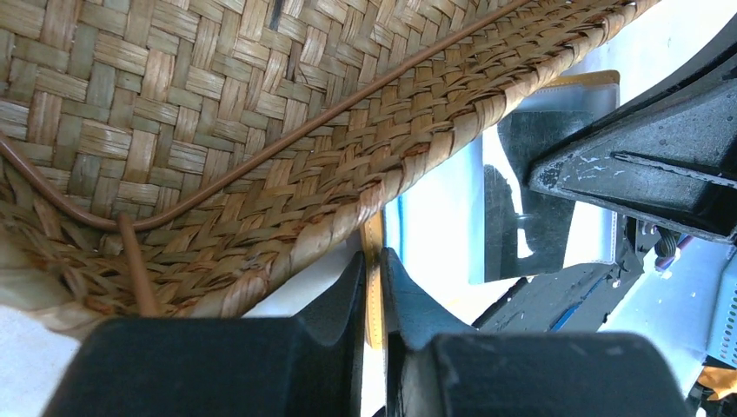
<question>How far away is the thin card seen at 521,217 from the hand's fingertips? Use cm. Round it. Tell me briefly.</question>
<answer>My estimate: 8 cm.</answer>
